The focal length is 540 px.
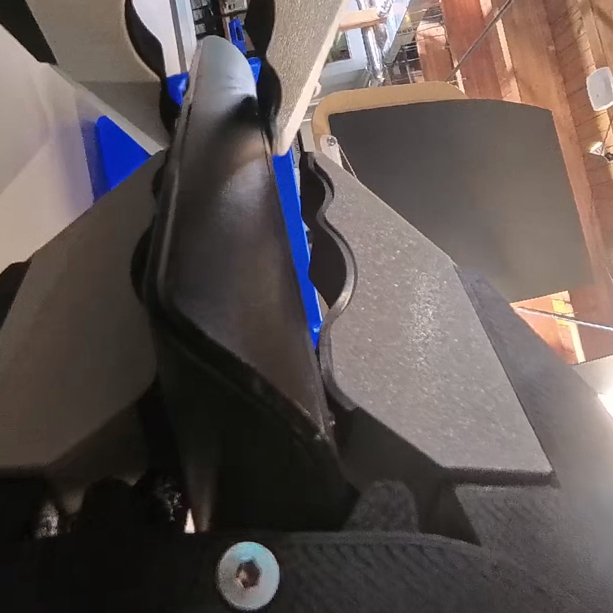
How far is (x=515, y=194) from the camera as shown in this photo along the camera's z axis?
0.791 meters

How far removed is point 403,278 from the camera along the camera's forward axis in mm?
95

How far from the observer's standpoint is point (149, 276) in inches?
2.75

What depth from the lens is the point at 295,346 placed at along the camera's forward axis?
7.5 centimetres

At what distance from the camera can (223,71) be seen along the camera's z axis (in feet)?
0.489

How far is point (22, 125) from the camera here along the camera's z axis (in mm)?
181

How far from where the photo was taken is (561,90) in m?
4.600

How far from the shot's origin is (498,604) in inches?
2.25

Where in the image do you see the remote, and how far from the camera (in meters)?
(231, 258), 0.080 meters
